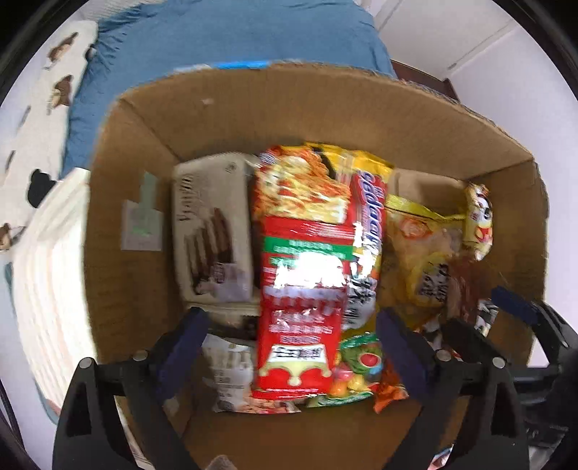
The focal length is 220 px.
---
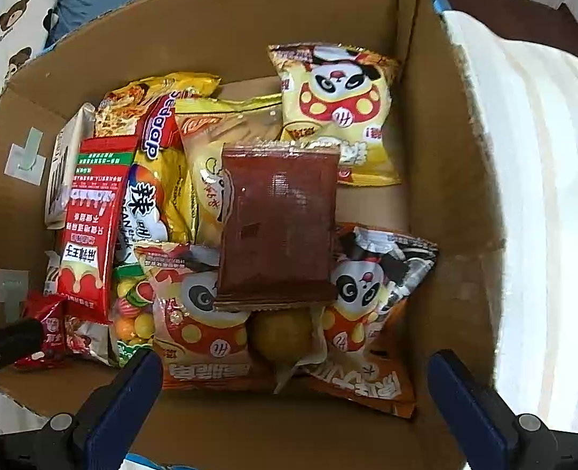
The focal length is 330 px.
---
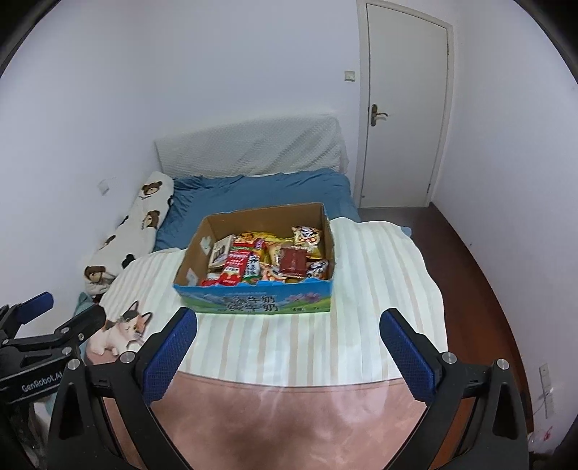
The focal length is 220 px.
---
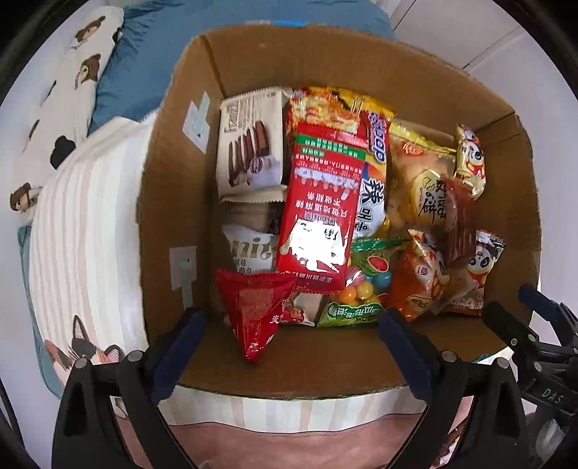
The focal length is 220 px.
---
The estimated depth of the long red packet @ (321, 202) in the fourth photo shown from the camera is 16cm.
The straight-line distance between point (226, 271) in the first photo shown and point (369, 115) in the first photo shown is 13cm.
